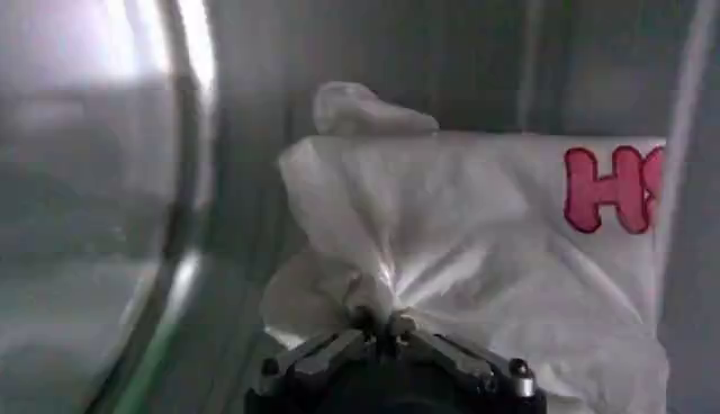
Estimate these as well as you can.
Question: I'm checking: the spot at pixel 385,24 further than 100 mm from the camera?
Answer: Yes.

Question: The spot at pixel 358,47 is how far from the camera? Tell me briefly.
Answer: Somewhere near 186 mm.

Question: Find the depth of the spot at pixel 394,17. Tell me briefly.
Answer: Estimated at 183 mm.

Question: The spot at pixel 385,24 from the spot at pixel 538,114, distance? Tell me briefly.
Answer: The distance is about 90 mm.

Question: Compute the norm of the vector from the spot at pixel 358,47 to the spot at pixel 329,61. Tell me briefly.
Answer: ~16 mm

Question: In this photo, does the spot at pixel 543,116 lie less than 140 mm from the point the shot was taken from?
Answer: No.

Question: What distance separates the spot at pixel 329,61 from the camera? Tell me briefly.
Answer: The depth is 187 mm.

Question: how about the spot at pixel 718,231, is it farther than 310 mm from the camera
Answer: No.

